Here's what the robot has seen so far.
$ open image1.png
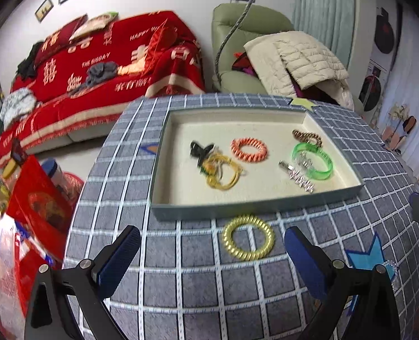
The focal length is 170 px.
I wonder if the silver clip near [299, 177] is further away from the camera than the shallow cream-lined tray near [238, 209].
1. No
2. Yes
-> 2
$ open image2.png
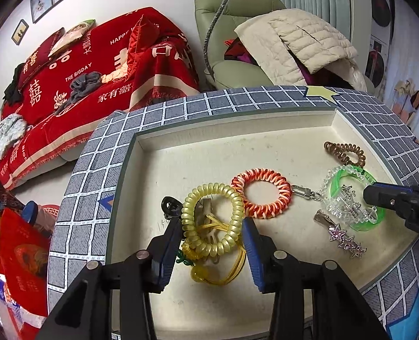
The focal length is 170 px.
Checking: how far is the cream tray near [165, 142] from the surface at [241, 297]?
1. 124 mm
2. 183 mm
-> 2
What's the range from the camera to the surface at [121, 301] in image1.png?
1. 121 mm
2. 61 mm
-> 1
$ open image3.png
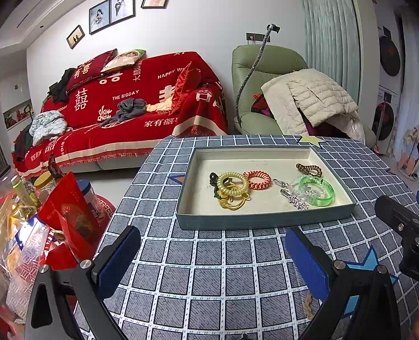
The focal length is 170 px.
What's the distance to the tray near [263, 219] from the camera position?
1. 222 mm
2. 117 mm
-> 1
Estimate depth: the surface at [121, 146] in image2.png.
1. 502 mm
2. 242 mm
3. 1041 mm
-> 2
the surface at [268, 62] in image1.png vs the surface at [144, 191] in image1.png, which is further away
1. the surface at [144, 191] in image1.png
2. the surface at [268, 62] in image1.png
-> 2
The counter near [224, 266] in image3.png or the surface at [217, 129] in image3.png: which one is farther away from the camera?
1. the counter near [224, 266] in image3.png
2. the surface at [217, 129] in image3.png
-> 2
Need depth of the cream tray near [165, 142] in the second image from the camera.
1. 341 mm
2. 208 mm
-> 2
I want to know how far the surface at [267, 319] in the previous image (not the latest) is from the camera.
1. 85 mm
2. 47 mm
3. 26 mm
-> 1
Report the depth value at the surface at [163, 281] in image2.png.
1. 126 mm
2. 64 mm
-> 2
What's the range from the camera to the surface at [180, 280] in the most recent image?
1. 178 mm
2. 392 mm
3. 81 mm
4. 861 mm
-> 1
